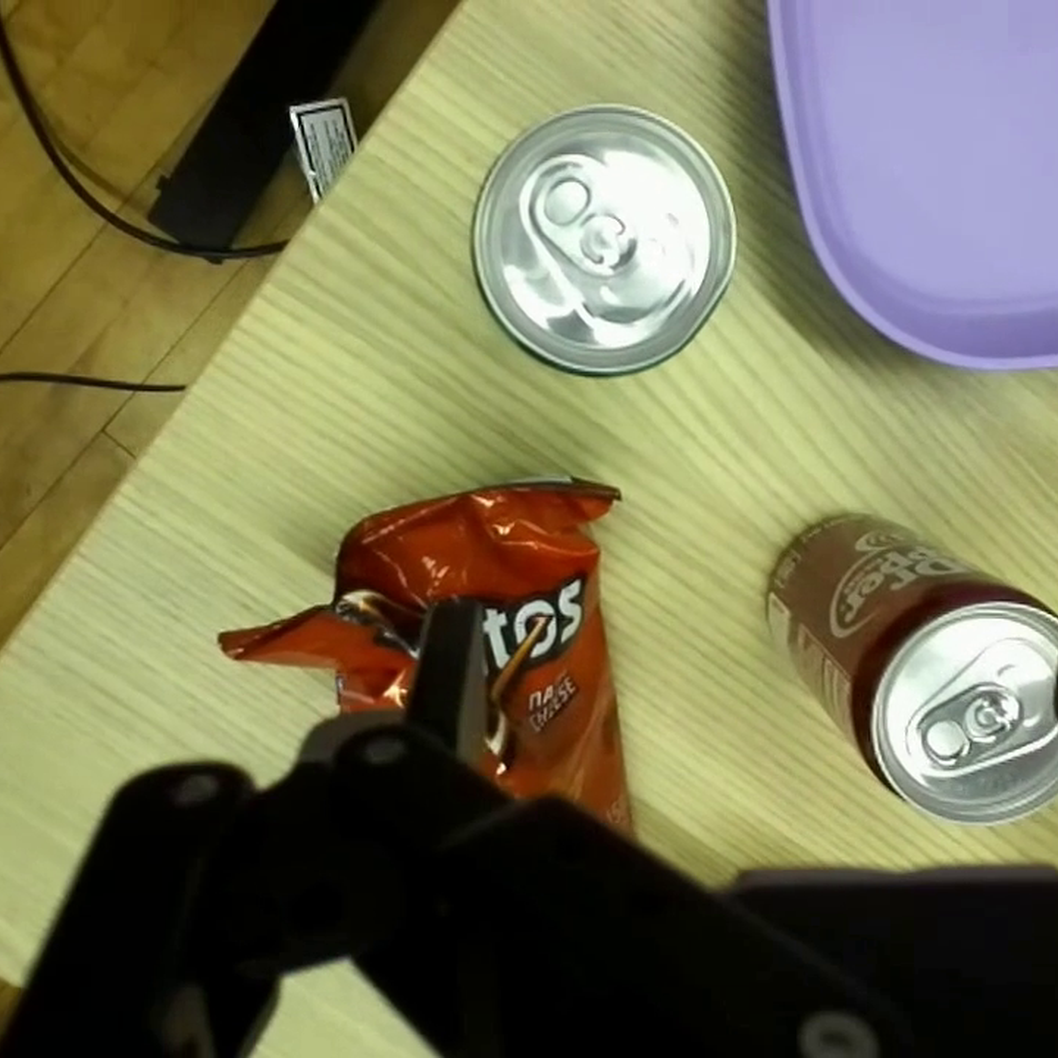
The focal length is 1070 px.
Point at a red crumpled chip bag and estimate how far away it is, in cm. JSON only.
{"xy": [562, 720], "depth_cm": 30.8}
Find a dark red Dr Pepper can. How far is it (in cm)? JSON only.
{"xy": [863, 601], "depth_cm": 26.7}
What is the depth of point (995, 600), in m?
0.242
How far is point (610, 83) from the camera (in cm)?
31.5
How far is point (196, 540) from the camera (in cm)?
33.2
